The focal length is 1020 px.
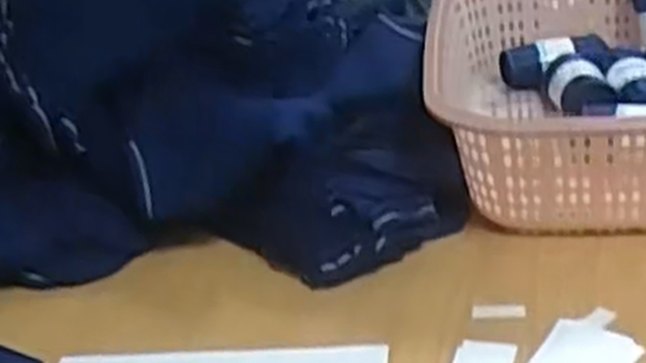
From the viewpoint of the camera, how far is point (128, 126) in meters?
0.759

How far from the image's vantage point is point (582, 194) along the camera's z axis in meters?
0.709

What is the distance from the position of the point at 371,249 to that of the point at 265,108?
132mm

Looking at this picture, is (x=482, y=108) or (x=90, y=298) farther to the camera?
(x=482, y=108)

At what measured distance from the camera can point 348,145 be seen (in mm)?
779

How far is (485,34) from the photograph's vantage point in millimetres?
987

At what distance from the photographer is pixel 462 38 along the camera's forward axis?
3.181 feet

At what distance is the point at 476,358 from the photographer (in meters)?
0.628

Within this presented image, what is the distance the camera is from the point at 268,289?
74.7 centimetres

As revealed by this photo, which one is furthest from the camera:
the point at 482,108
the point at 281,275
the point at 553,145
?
the point at 482,108

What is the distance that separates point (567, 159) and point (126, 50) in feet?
1.078

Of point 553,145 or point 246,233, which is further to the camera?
point 246,233

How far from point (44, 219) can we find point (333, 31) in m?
0.284

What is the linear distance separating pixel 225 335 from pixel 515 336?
204 millimetres

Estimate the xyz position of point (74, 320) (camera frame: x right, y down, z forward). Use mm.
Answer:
(-179, 100, 744)

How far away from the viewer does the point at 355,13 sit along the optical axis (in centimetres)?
90.4

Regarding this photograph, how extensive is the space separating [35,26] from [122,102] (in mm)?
86

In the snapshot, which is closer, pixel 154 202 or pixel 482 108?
pixel 154 202

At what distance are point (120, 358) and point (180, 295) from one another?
7.9 centimetres

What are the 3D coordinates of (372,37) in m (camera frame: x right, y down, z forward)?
(0.042, -0.124, 0.870)

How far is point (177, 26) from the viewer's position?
767 millimetres

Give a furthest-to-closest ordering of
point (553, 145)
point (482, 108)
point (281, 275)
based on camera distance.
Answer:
1. point (482, 108)
2. point (281, 275)
3. point (553, 145)

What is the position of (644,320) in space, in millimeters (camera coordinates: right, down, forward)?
(203, 88, 640)
